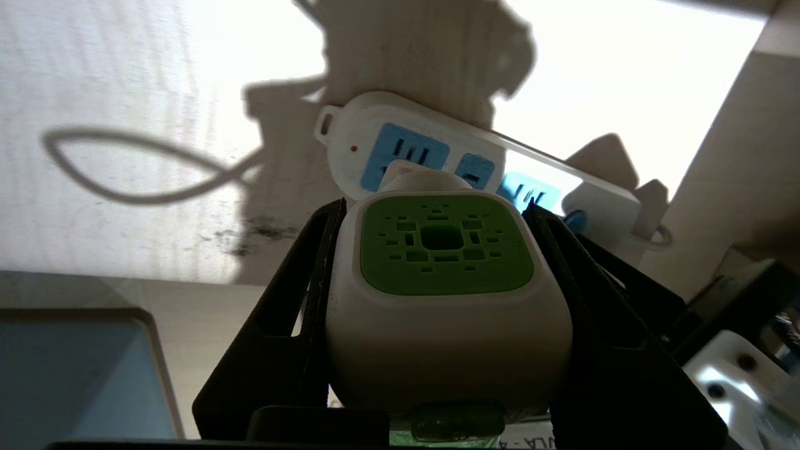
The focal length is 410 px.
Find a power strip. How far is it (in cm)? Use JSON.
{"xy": [382, 130], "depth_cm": 18.9}
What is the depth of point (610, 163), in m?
0.24
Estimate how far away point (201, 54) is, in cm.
18.5
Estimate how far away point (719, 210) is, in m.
1.20
